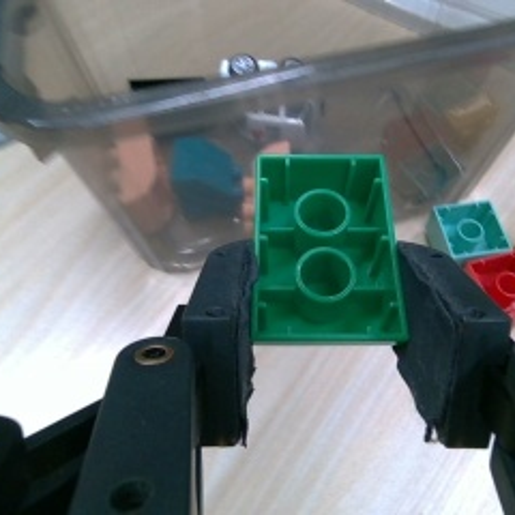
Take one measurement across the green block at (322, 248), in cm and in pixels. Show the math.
Actual size ≈ 3.0 cm
Opposite edges: (256, 248), (393, 248)
Apparent size = 393 − 256 = 137 px
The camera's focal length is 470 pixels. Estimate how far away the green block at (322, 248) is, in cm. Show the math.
Distance = focal length × actual size ÷ apparent size = 470 × 3.0 ÷ 137 = 10.3 cm
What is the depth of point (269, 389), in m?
0.220
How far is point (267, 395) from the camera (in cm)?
21.9
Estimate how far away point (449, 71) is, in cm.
14.8
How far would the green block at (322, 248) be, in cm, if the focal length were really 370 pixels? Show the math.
Distance = focal length × actual size ÷ apparent size = 370 × 3.0 ÷ 137 = 8.1 cm
